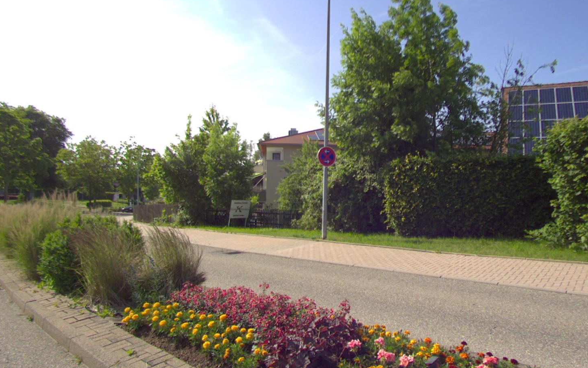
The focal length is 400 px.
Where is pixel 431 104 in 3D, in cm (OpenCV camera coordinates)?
(433, -242, 1250)

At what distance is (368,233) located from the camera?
13471 millimetres

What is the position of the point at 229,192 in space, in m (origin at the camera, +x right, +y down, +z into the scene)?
(-2.91, 0.39, 18.71)

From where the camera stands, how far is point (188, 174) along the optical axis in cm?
2087

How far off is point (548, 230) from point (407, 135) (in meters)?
4.57

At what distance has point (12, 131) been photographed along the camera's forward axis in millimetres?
41212

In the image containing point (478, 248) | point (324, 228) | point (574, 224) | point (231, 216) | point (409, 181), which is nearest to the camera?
point (574, 224)

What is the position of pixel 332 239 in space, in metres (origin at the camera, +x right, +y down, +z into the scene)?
(1.27, 1.74, 13.02)

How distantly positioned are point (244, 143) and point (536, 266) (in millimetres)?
15695

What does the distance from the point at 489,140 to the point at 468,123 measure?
2.91 feet

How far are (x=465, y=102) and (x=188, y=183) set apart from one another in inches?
523

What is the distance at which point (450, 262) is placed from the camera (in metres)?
8.64

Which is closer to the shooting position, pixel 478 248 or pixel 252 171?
pixel 478 248

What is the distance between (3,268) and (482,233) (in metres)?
11.3

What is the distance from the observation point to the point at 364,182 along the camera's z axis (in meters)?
14.0

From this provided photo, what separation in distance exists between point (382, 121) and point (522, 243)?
18.6 feet

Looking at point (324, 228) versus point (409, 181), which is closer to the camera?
point (409, 181)

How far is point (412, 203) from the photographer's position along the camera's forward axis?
11616mm

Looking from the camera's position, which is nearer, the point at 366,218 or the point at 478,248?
the point at 478,248

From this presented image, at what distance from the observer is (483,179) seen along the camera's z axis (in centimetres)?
1066

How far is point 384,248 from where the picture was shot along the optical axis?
10.7 meters

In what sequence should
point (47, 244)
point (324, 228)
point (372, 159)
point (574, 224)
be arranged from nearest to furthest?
1. point (47, 244)
2. point (574, 224)
3. point (372, 159)
4. point (324, 228)

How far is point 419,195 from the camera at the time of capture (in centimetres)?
1150
